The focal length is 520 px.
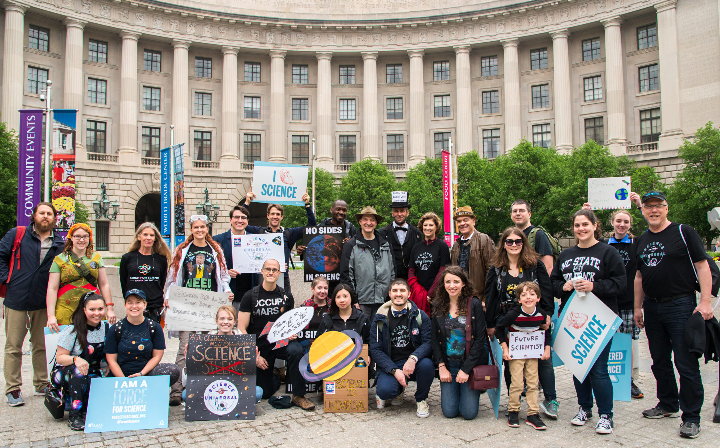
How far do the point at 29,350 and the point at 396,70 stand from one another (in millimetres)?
45936

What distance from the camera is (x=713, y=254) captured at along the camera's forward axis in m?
21.8

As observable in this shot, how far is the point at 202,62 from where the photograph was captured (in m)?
49.2

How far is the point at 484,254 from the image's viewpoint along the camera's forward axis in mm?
7668

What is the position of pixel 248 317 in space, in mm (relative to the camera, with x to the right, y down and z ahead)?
(-1584, 1326, 7336)

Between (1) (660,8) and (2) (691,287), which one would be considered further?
(1) (660,8)

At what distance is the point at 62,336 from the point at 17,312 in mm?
1170

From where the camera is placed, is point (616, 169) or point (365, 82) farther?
point (365, 82)

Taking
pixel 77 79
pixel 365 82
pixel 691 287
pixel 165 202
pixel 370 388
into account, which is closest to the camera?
pixel 691 287

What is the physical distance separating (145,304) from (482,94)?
155 feet

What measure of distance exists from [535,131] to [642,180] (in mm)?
13440

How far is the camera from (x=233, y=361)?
659 centimetres

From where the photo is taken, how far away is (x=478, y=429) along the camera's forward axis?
19.6 ft

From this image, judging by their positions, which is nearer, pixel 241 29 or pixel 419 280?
pixel 419 280

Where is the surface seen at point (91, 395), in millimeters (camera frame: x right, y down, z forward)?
(-3193, 2032, 6133)

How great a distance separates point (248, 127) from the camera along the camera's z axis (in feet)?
163

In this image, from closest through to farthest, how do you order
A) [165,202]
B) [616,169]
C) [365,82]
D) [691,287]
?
1. [691,287]
2. [165,202]
3. [616,169]
4. [365,82]

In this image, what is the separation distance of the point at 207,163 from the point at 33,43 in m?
16.6

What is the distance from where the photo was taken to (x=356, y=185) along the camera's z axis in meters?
40.0

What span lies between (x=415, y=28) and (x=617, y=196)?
132 feet

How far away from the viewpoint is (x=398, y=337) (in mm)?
6910

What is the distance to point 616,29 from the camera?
1706 inches

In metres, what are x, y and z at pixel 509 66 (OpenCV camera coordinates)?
(13.70, -14.46, 47.28)
